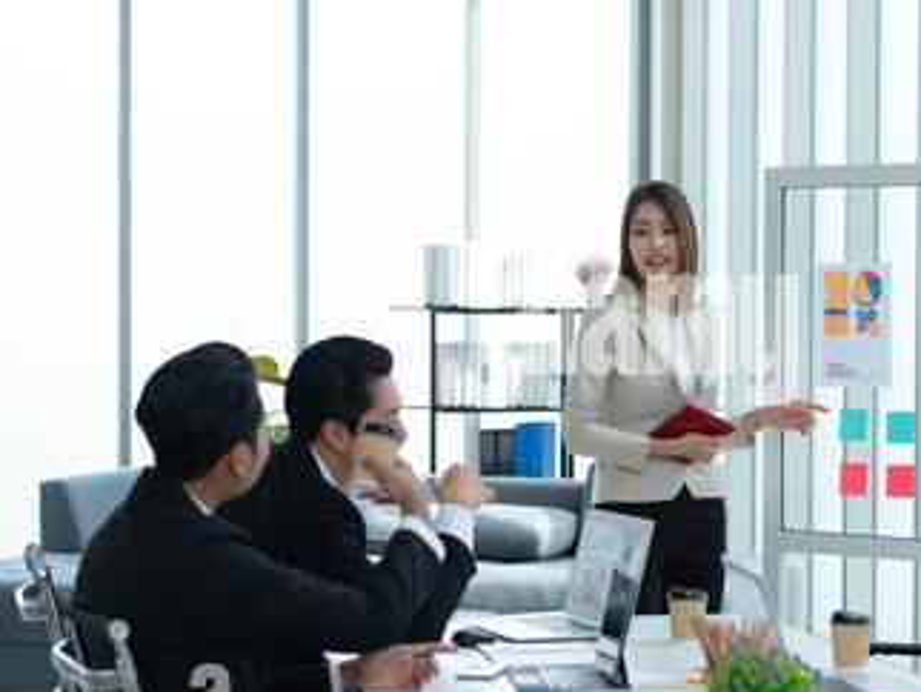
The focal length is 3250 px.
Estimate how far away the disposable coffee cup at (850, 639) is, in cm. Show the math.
Endpoints: (850, 611), (850, 669)
Real size ≈ 10.8 cm
Size in pixels = 669 − 611 = 58 px
Depth = focal length × real size ÷ size in pixels = 3250 × 10.8 ÷ 58 = 605.2 cm
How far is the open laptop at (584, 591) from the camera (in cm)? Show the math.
Endpoints: (462, 629), (652, 521)
Real size ≈ 43.6 cm
Size in pixels = √((652 − 462)² + (629 − 521)²) = 219 px
Depth = focal length × real size ÷ size in pixels = 3250 × 43.6 ÷ 219 = 647.0 cm
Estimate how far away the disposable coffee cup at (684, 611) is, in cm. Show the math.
Endpoints: (686, 588), (686, 640)
Real size ≈ 10.5 cm
Size in pixels = 640 − 588 = 52 px
Depth = focal length × real size ÷ size in pixels = 3250 × 10.5 ÷ 52 = 656.2 cm
